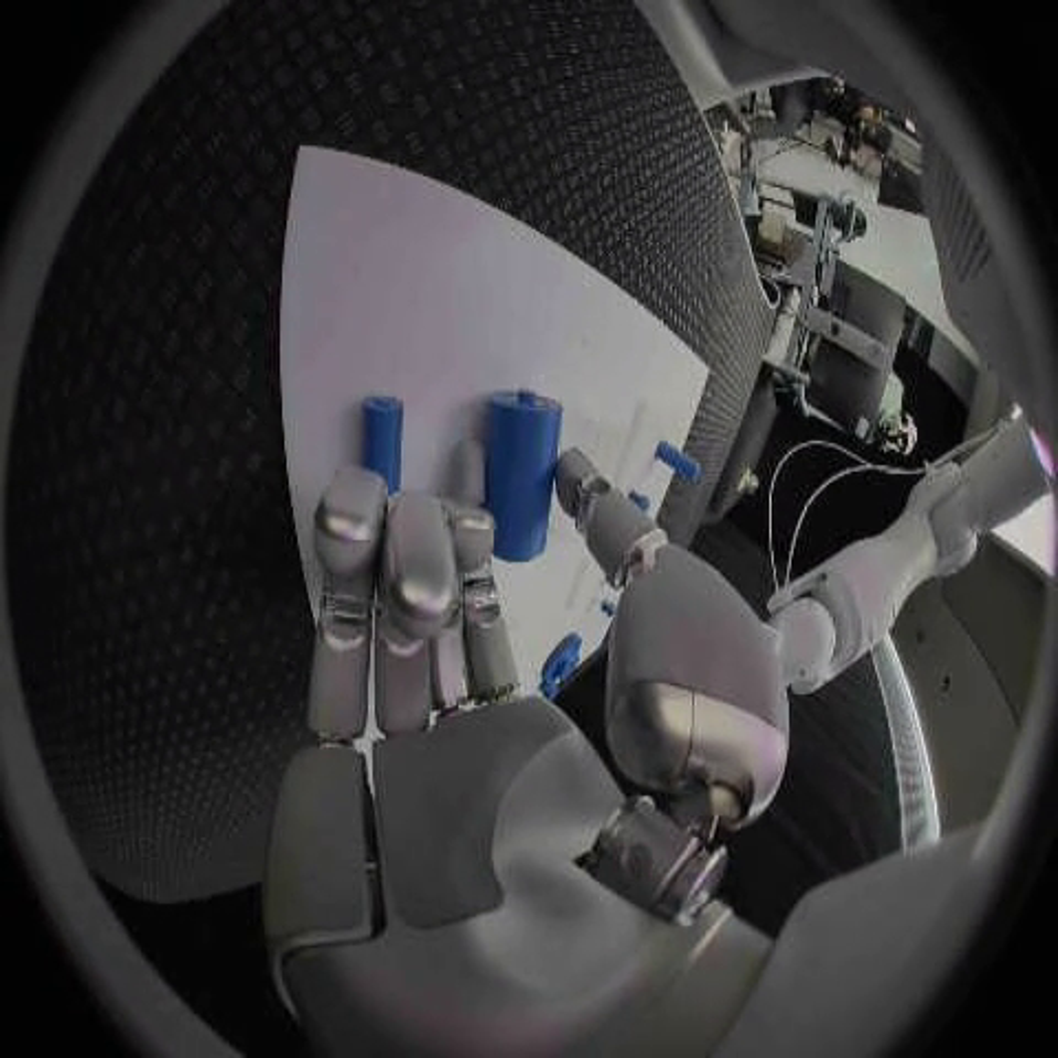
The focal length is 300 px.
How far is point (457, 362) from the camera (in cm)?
11.0
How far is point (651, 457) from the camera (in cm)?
25.9
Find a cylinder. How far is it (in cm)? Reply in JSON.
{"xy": [523, 428], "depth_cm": 11.4}
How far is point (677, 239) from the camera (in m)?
0.160
